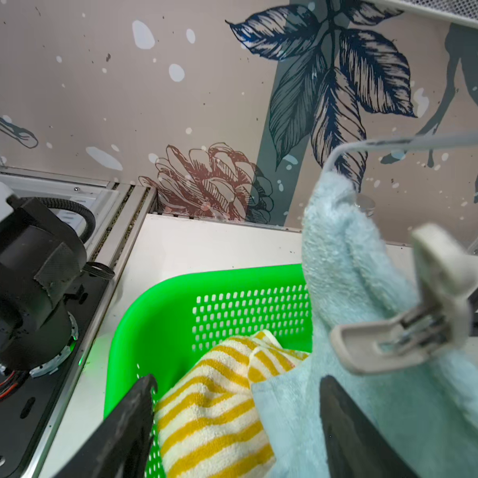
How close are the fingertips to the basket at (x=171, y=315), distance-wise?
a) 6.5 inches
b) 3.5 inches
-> a)
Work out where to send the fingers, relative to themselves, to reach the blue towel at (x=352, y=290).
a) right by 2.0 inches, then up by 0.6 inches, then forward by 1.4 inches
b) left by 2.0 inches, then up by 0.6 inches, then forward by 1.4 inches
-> a)
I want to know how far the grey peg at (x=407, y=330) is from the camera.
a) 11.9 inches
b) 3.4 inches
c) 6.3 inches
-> b)
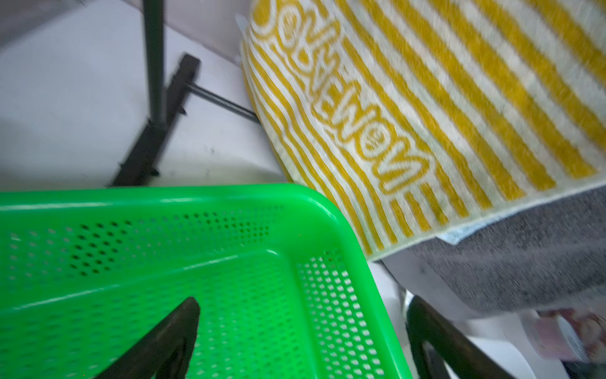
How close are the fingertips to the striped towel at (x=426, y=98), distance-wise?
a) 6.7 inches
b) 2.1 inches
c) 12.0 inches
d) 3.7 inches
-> a)
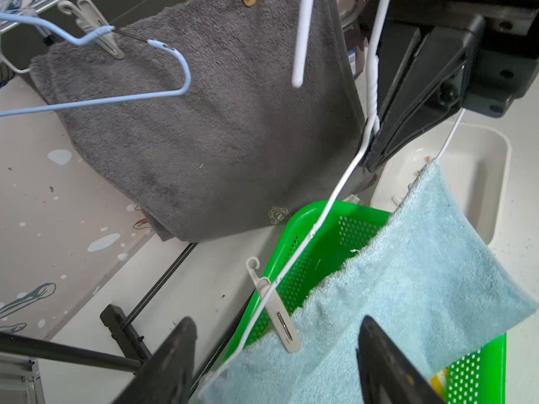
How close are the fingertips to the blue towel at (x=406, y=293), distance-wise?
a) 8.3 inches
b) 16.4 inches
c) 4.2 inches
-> a)
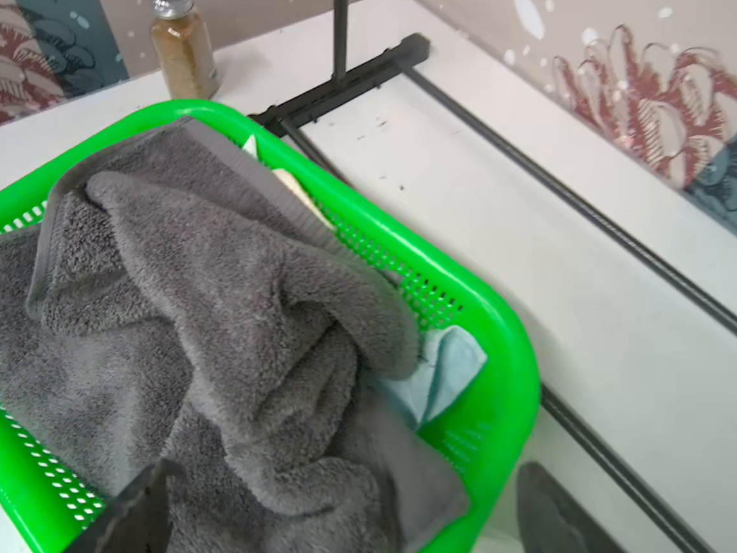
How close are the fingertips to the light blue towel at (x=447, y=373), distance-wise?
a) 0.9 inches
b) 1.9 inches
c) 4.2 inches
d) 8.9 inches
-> d)
